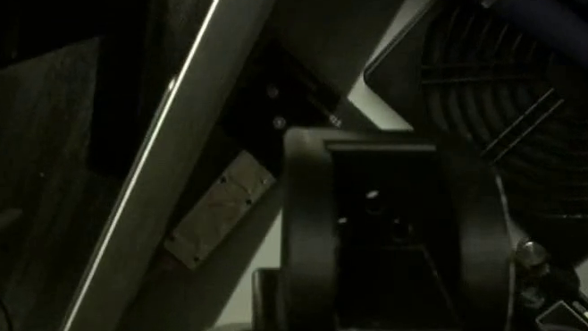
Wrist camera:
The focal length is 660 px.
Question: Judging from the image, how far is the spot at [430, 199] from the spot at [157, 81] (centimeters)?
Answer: About 103.9 centimeters, straight-line.

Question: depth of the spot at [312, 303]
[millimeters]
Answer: Estimated at 134 millimeters.

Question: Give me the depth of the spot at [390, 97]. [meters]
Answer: It's roughly 0.283 meters from the lens.

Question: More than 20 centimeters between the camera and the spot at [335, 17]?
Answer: Yes.

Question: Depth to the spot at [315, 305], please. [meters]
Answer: Depth: 0.134 meters.

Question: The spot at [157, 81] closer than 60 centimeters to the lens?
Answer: No.

